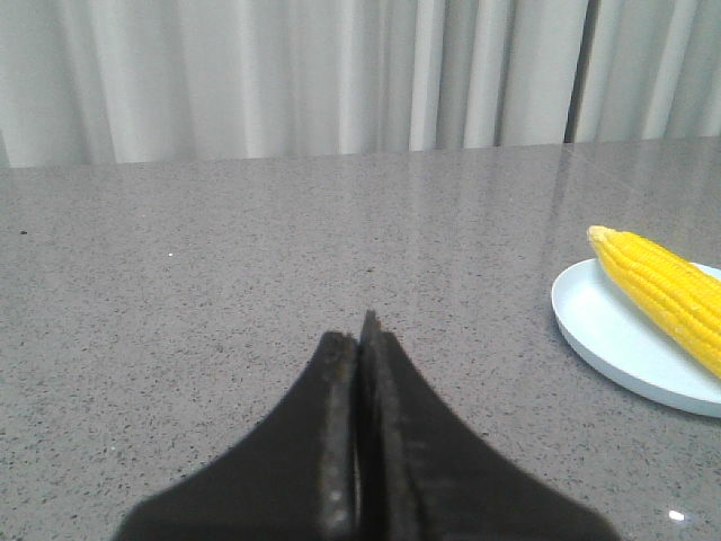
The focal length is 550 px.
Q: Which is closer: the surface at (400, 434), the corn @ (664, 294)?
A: The surface at (400, 434).
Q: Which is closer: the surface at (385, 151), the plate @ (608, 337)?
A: The plate @ (608, 337).
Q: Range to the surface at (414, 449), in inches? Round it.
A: 3 in.
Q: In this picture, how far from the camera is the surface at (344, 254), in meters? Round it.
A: 0.53 m.
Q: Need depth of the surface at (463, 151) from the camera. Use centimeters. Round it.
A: 81 cm.
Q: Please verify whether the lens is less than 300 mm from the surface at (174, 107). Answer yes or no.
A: No.
